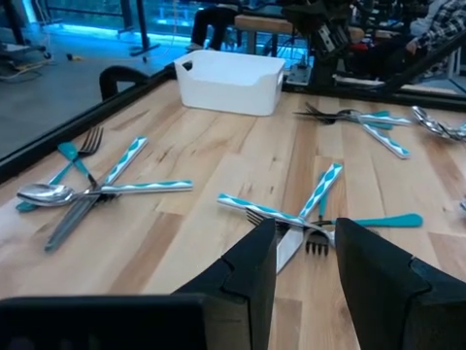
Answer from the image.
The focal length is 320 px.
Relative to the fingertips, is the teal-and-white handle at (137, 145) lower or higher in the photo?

Higher.

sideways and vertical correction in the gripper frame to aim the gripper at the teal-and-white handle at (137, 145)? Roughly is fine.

0.21 metres left, 0.05 metres down.

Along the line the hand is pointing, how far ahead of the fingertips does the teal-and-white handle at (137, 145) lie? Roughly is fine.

0.34 metres.

